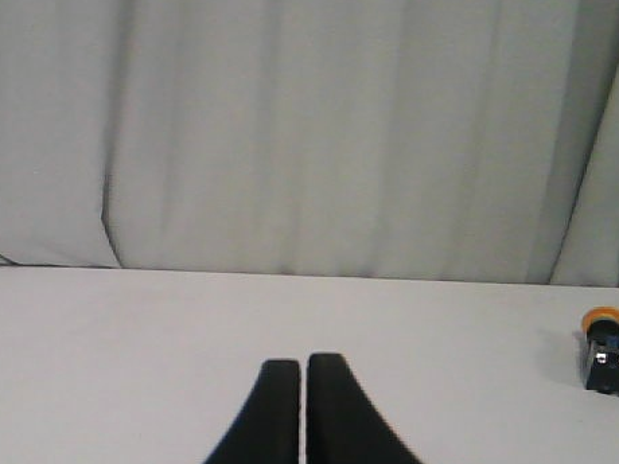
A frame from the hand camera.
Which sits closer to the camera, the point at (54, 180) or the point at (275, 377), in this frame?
The point at (275, 377)
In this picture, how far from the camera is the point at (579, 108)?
About 24.8 inches
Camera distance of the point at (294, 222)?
About 26.4 inches
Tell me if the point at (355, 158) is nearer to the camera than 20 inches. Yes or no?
No
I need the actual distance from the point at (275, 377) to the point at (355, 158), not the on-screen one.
About 21.3 inches
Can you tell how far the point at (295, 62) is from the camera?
About 23.4 inches
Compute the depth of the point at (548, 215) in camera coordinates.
About 26.7 inches
